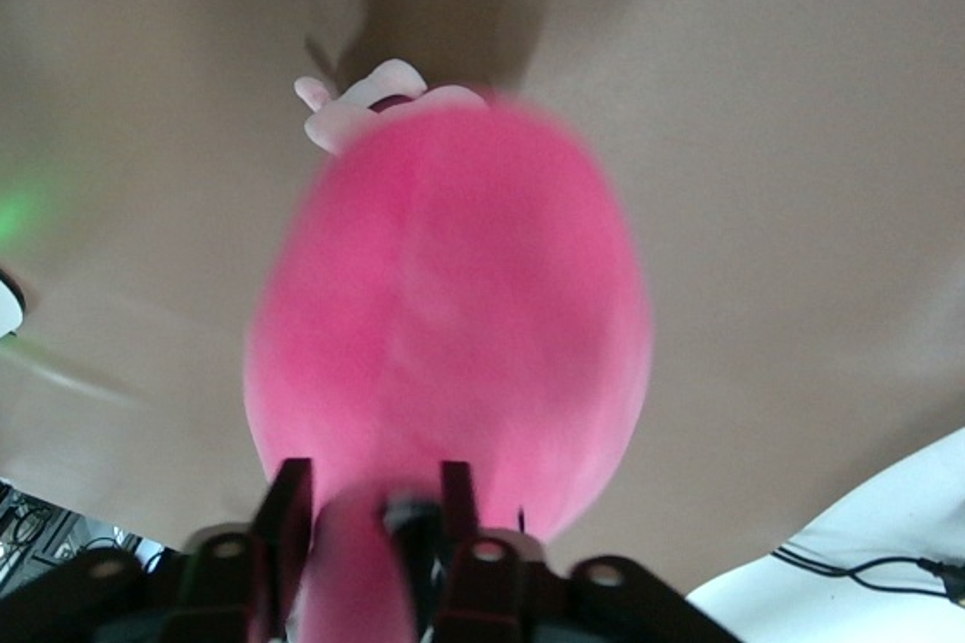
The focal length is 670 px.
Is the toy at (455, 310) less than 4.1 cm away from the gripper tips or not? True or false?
False.

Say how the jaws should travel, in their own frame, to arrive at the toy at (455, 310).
2.1 cm to the right, then 5.1 cm up, then 2.3 cm forward.

